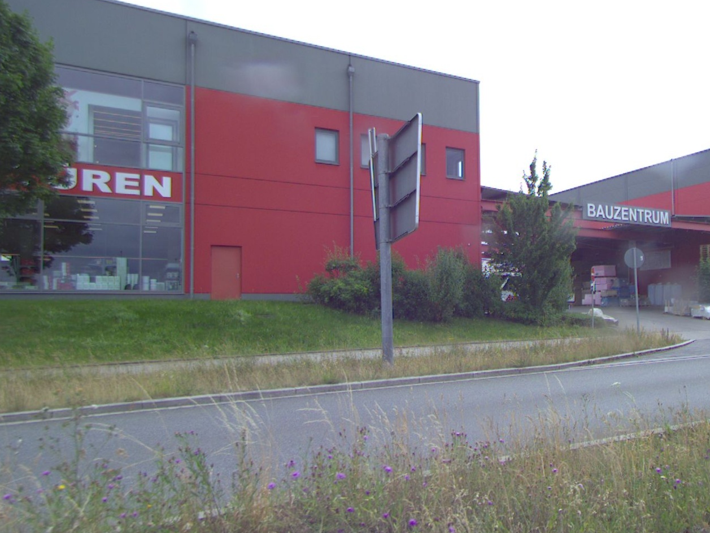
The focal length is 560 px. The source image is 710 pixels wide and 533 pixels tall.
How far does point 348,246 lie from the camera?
2500 centimetres

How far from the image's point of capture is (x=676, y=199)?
40.6m

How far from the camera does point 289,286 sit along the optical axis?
24.1 m

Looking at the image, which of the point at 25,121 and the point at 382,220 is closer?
the point at 382,220

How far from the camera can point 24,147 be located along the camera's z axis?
14214 millimetres

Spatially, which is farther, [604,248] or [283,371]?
[604,248]

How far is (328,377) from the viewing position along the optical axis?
361 inches

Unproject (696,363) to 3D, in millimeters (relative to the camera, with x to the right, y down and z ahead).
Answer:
(7003, 1918, 10667)

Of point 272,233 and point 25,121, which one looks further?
point 272,233

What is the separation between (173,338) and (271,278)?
27.6ft

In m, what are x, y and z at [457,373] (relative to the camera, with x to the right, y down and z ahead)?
(1.89, 1.90, 10.06)

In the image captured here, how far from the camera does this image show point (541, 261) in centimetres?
2156

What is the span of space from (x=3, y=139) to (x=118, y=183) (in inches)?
329

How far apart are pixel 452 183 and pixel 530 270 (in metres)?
7.59

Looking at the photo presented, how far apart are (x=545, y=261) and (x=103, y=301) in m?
15.9

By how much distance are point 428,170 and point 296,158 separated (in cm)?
648

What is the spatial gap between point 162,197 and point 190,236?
1734 mm

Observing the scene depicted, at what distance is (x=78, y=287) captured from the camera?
69.8 ft

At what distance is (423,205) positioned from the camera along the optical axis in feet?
87.8

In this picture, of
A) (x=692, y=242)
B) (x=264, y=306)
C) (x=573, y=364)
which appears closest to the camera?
(x=573, y=364)

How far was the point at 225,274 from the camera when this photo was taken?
76.4 feet

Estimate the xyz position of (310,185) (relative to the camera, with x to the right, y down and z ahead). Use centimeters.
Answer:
(-186, -340, 2476)

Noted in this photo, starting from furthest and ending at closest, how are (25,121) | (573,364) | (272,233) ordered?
(272,233)
(25,121)
(573,364)
